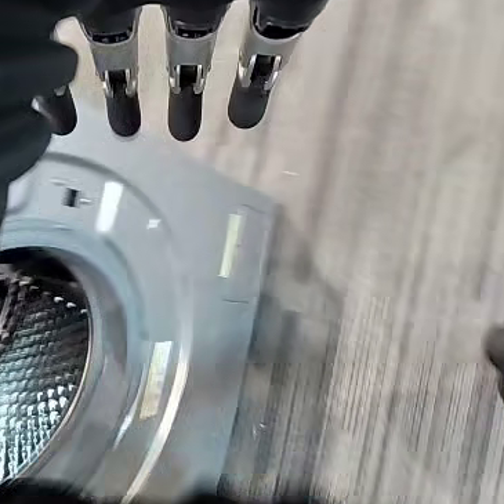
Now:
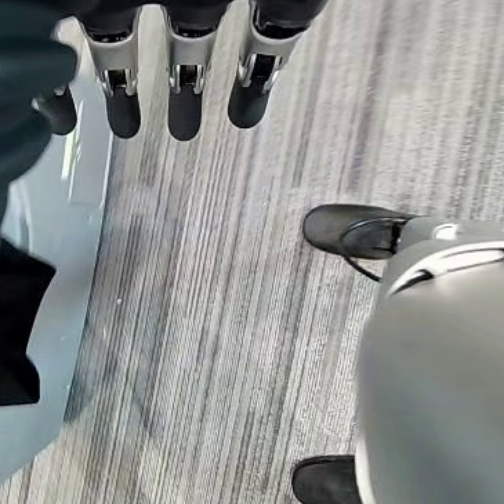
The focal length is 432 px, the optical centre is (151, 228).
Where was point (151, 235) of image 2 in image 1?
[305, 336]
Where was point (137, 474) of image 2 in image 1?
out of view
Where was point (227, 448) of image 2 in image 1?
out of view
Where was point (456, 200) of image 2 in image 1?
out of view
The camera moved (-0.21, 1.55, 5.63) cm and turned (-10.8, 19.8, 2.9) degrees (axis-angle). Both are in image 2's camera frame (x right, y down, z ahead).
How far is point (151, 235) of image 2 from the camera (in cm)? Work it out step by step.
Match in image 1: (305, 336)
Lens distortion: small
Corrected for the turn = (305, 336) rotated by (10.8, -19.8, -2.9) degrees = (150, 244)
Shift in y = 244 - 235 = 9 px, too small to triangulate
Estimated depth ≈ 62.7 cm
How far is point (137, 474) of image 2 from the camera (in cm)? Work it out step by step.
Match in image 1: out of view, so can't triangulate
Estimated depth ≈ 64.9 cm
